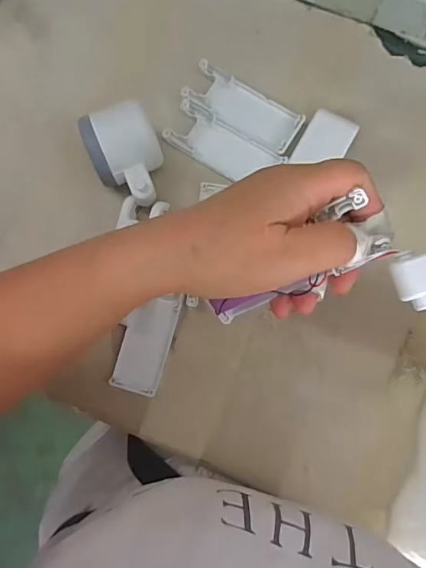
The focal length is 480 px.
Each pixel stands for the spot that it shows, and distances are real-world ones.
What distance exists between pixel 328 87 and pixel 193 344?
25.1 centimetres

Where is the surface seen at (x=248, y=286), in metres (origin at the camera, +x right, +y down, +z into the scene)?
(0.016, 0.001, 0.221)

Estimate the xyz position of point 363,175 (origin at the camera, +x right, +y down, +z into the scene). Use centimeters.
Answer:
(7.3, -5.3, 23.9)

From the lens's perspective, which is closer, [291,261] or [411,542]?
[291,261]

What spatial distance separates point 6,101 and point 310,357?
0.347 meters

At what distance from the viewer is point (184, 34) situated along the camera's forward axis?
1.408 feet

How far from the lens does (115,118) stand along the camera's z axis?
0.371 metres

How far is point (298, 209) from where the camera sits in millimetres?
221

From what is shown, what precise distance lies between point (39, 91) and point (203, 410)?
0.314m

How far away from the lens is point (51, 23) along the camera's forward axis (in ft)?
1.418

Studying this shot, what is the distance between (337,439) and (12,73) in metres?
0.423

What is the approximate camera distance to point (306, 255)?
8.46 inches

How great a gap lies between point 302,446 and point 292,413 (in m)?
0.027

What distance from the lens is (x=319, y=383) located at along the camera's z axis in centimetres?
39.7

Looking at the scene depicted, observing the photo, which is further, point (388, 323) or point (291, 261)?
point (388, 323)

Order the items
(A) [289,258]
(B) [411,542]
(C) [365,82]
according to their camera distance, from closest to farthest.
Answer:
1. (A) [289,258]
2. (B) [411,542]
3. (C) [365,82]

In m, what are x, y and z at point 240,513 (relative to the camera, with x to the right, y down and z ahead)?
(0.014, 0.119, 0.248)

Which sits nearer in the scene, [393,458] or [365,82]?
[393,458]

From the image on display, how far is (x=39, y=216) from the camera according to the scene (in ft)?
1.383

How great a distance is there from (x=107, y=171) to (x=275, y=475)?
10.91 inches

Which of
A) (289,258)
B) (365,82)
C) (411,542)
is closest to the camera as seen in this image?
(289,258)

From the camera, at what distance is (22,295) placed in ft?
0.790

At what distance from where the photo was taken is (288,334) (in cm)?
40.2
